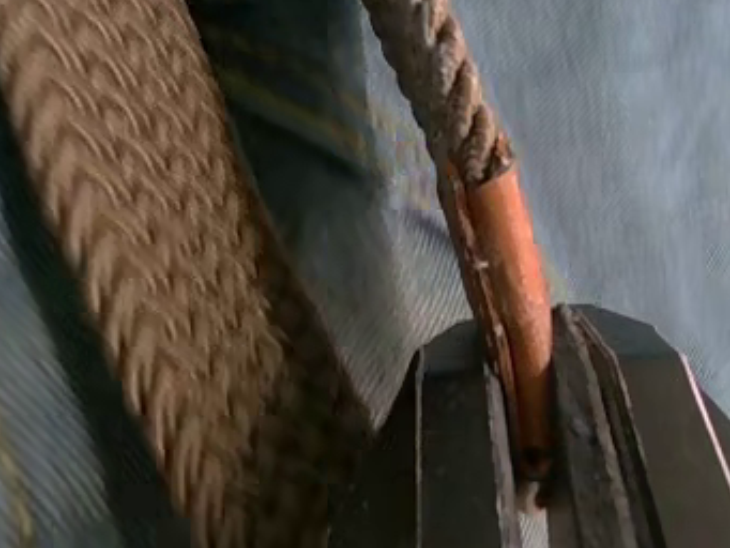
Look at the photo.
What's the 3D distance the surface at (x=726, y=195) to the surface at (x=557, y=332)?
A. 20.9 centimeters
B. 12.3 centimeters
B. 12.3 centimeters
Checking: how far is the surface at (x=726, y=195) from my camera right now?
A. 18.5 centimeters
B. 26.9 centimeters
A. 18.5 centimeters
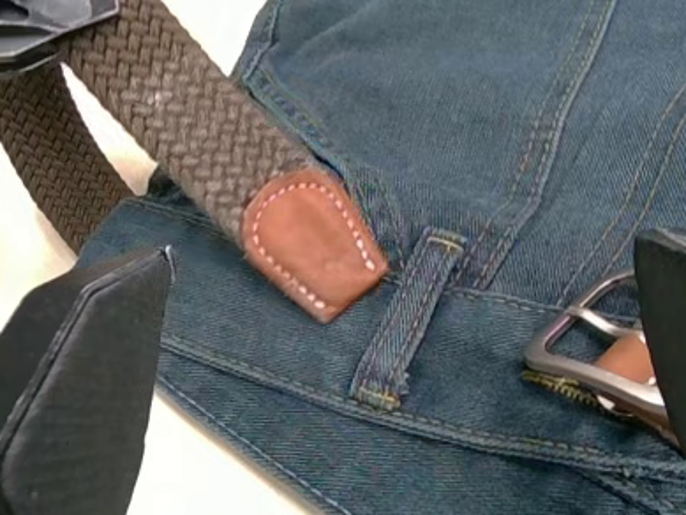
What's the 3D distance the surface at (x=358, y=66) to the surface at (x=591, y=161)?
A. 2.5 centimeters
B. 11.5 centimeters
C. 4.2 centimeters
D. 6.9 centimeters
B. 11.5 centimeters
Checking: how far is the surface at (x=251, y=159) from my camera right now?
A. 19.2 centimeters
B. 8.9 centimeters
A. 19.2 centimeters
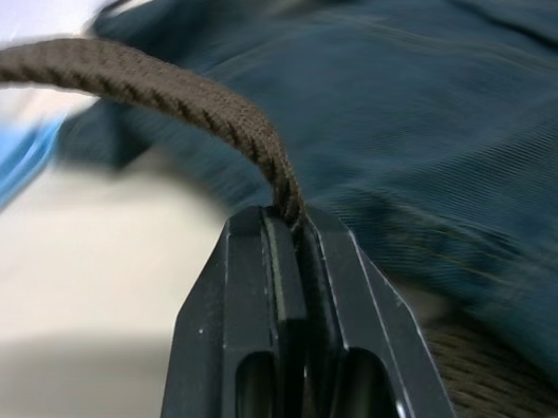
What's the 3D distance the surface at (x=367, y=58) to the surface at (x=486, y=167)?
A. 3.0 centimeters
B. 5.7 centimeters
C. 10.6 centimeters
C. 10.6 centimeters
Checking: how far is the surface at (x=190, y=170) from my camera right now?
A. 22.2 centimeters
B. 10.3 centimeters
C. 4.8 centimeters
D. 47.9 centimeters
A. 22.2 centimeters
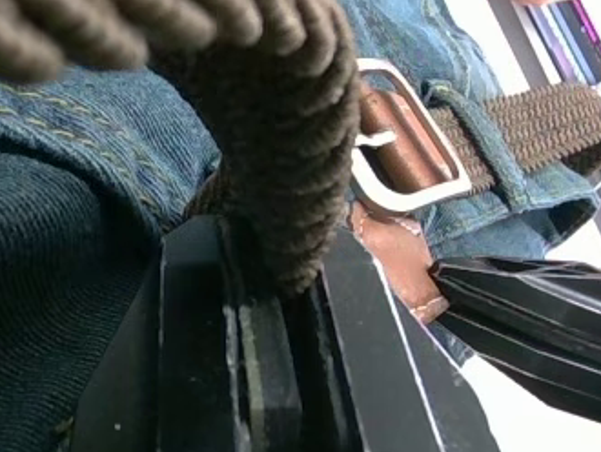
What's the 3D distance the surface at (x=288, y=410) to the surface at (x=192, y=297)? I need it in cm.
1.5 centimeters
Checking: how far is the surface at (x=452, y=97) from my camera right now?
A. 11.9 centimeters
B. 45.3 centimeters
C. 88.2 centimeters
D. 23.2 centimeters
D. 23.2 centimeters
